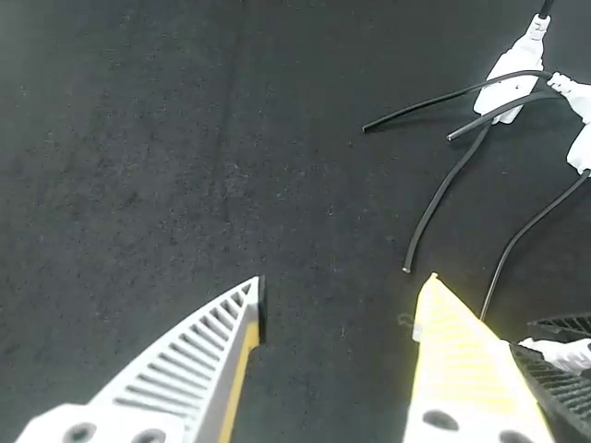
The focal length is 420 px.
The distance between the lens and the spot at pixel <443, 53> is 12.4 in.
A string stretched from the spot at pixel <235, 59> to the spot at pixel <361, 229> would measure 6.6 in.
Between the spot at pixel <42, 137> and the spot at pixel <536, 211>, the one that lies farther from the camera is the spot at pixel <42, 137>.
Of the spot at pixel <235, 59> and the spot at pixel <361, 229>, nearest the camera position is the spot at pixel <361, 229>.
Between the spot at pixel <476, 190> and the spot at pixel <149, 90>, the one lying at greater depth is the spot at pixel <149, 90>.
